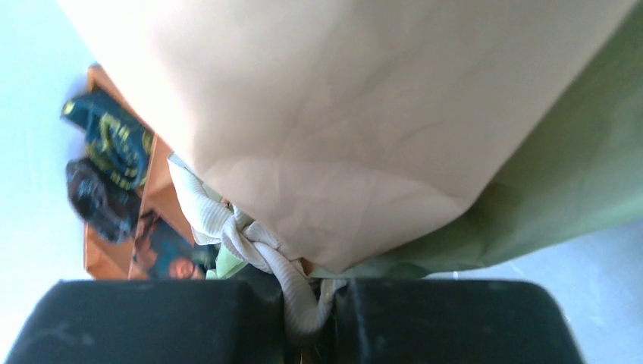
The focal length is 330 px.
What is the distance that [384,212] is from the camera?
3.30 inches

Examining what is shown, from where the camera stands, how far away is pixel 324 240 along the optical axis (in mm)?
88

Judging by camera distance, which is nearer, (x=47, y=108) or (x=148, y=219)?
(x=47, y=108)

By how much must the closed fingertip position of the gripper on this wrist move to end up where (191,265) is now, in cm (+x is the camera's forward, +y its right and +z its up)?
(17.2, -12.1, -6.0)

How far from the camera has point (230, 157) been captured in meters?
0.087

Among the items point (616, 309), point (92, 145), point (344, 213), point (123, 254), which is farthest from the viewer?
point (123, 254)

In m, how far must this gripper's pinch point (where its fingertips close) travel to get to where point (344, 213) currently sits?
0.066

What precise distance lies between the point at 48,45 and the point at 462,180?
29.9 cm

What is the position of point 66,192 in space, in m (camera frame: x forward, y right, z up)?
(0.361, -0.280, -0.008)

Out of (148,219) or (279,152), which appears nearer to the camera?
(279,152)

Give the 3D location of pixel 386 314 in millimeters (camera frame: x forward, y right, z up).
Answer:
(32, 7, -12)

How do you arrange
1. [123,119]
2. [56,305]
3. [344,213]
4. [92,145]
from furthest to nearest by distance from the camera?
[92,145] → [123,119] → [344,213] → [56,305]

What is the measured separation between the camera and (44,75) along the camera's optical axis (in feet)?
0.826

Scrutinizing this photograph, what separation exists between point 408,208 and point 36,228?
1.452ft

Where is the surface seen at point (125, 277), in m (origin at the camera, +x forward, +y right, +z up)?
(0.476, -0.281, -0.134)

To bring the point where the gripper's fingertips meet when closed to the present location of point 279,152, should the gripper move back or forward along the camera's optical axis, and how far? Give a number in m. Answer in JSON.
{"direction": "back", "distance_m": 0.065}

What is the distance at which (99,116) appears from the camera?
0.297 metres

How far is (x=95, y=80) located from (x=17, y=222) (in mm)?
188

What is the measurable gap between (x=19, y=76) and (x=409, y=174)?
0.978 feet

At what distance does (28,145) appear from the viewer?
0.284 meters

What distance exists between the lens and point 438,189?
83 millimetres

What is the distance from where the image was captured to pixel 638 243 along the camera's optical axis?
180 millimetres

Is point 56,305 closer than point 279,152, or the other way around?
point 56,305

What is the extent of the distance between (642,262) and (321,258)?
205 millimetres

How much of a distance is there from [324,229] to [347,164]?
1.8 cm

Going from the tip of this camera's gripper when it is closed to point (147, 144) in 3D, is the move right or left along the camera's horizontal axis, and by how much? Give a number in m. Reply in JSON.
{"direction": "left", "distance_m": 0.143}

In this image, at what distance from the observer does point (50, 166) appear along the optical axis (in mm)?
319
